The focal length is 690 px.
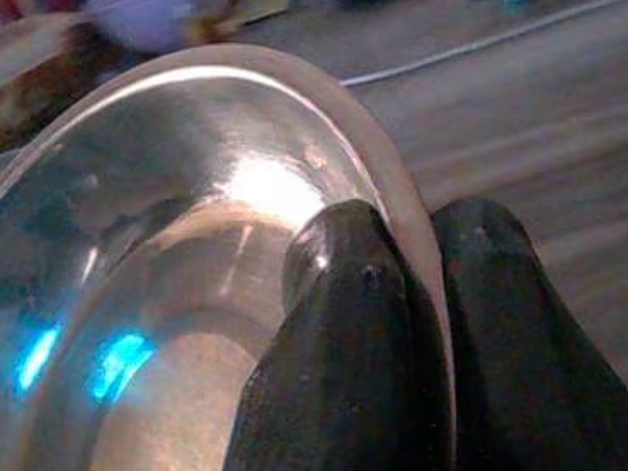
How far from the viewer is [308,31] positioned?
476mm

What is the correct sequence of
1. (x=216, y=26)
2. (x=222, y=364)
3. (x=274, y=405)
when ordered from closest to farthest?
(x=274, y=405), (x=222, y=364), (x=216, y=26)

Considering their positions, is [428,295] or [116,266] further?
[116,266]

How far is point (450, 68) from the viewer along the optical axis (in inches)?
13.42

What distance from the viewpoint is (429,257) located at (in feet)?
0.262

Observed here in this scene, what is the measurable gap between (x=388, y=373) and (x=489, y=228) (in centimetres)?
2.6

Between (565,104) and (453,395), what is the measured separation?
234 mm

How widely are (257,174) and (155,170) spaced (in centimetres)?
2.7

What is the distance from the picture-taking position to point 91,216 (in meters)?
0.167

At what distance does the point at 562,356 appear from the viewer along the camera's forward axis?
0.211ft

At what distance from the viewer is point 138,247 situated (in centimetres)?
16.9

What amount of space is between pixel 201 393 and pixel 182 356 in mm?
11

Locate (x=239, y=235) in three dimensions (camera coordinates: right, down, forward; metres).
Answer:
(-0.016, 0.000, 0.153)

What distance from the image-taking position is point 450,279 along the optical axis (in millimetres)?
77

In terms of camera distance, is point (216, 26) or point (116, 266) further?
point (216, 26)

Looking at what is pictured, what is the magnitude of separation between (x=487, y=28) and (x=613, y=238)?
0.196m

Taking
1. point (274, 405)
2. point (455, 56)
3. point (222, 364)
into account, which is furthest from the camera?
point (455, 56)

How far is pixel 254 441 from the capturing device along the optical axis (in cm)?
6.2

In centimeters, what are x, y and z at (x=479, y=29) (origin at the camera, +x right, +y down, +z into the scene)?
(9.1, -11.4, 36.7)

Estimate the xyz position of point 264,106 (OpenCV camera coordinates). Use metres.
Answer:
(-0.009, -0.024, 0.125)

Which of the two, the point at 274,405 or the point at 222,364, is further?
the point at 222,364

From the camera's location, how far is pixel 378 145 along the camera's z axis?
9.6 centimetres
